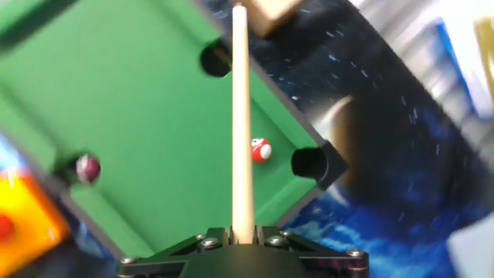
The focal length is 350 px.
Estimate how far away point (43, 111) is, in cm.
33.5
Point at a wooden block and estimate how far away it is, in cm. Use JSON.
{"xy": [270, 12], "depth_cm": 36.8}
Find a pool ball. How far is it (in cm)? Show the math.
Position in the image: (261, 146)
Edge pixels: (261, 138), (261, 162)
Size in the image = 162 - 138 = 24 px
Physical size: about 2.4 cm
Distance from the camera = focal length * physical size / size in the image = 350 * 2.4 / 24 = 35.0 cm
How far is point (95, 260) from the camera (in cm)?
38.5
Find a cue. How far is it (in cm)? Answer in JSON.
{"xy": [242, 190], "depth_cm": 16.9}
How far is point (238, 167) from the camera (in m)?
0.175
